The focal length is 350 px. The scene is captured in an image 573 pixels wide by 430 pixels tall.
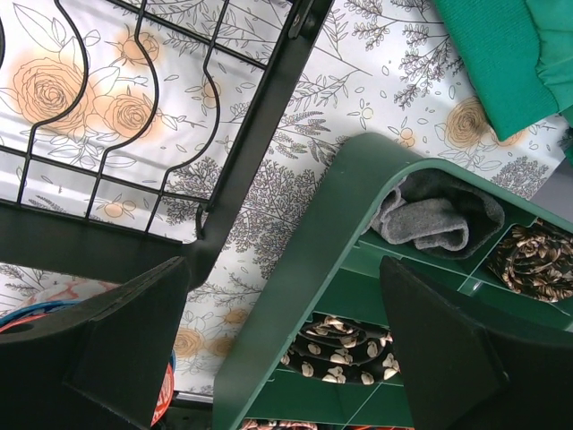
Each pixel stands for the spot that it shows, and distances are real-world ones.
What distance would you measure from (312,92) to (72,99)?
5.70 inches

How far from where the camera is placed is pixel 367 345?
0.294m

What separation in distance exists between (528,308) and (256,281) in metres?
0.246

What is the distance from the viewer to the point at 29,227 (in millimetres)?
203

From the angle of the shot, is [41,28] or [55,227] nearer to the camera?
[41,28]

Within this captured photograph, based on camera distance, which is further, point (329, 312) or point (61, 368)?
point (329, 312)

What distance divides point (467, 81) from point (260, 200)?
0.171 meters

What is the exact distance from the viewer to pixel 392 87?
0.785 feet

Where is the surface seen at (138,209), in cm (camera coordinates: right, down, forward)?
(-10.3, -0.7, 24.4)

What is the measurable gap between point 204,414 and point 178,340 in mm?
114

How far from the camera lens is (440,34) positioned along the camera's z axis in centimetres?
22.8

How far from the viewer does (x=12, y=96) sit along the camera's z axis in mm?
195

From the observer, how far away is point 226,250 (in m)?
0.277

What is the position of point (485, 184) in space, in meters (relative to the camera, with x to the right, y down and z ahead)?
(0.108, -0.019, 0.189)

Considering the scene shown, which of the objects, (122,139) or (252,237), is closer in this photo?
(122,139)

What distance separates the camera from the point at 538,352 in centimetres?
5.4

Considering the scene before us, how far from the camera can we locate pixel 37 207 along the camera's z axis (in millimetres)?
228
